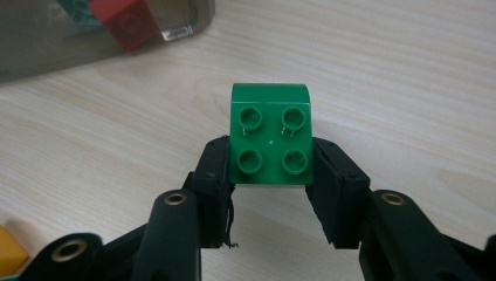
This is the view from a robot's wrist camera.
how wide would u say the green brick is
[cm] 3.1cm
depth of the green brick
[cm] 9.7cm
